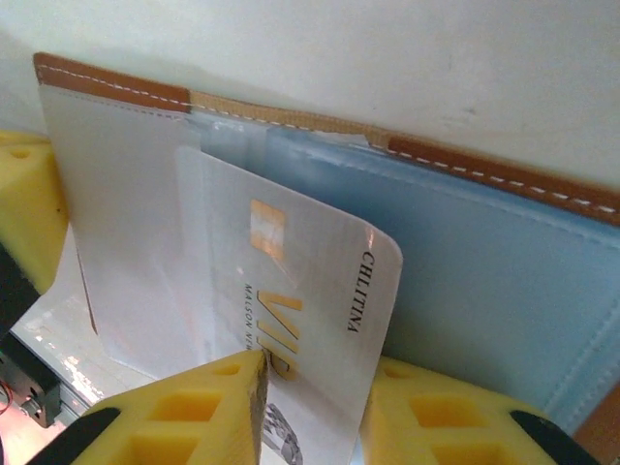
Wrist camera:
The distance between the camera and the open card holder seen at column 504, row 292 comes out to 68 mm.
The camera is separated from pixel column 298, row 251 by 76 mm.
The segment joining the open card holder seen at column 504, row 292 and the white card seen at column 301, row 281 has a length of 38 mm.
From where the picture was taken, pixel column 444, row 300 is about 74 mm away.
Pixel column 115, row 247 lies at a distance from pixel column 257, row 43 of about 81 mm.
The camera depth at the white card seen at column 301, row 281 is 77 mm.
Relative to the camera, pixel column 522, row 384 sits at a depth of 75 mm.
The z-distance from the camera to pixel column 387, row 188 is 68 mm.
